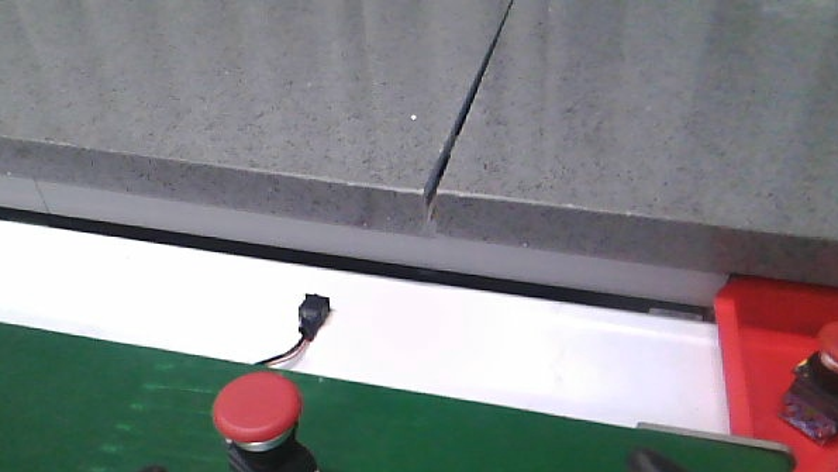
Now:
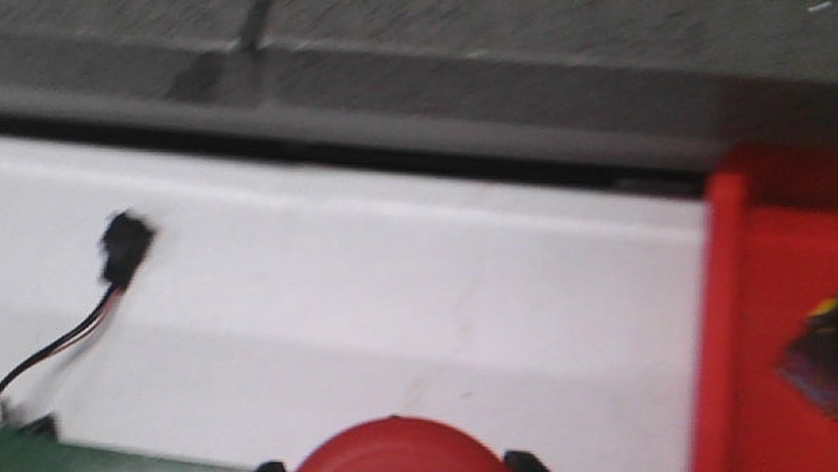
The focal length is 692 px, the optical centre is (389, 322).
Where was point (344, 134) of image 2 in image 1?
[465, 264]
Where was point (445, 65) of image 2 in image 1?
[550, 211]
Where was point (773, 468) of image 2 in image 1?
hidden
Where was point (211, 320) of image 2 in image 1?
[368, 368]
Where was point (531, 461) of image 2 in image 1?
on the gripper
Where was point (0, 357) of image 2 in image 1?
hidden
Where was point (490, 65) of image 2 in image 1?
[578, 212]
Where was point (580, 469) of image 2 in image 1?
hidden
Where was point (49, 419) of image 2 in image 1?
hidden
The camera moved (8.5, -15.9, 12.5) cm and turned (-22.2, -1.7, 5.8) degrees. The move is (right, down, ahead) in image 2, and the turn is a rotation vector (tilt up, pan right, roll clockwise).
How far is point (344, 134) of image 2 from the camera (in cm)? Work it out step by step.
Match in image 1: (465, 264)
Lens distortion: small
Without the rotation = (465, 264) rotated by (22.2, 1.7, -5.8) degrees = (475, -41)
Disparity in y = -41 - 134 = -175 px
Pixels from centre = -41 - 322 = -363 px
Depth = (focal length × move down - pixels from centre × move ahead) / disparity = (692 × (-15.9) - (-363) × 12.5) / (-175) = (-11002.8 - (-4537.5)) / (-175) = -6465.3 / (-175) = 36.9 cm
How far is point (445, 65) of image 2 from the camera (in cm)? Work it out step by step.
Match in image 1: (550, 211)
Lens distortion: small
Without the rotation = (550, 211) rotated by (22.2, 1.7, -5.8) degrees = (571, -122)
Disparity in y = -122 - 65 = -187 px
Pixels from centre = -122 - 322 = -444 px
Depth = (focal length × move down - pixels from centre × move ahead) / disparity = (692 × (-15.9) - (-444) × 12.5) / (-187) = (-11002.8 - (-5550)) / (-187) = -5452.8 / (-187) = 29.2 cm
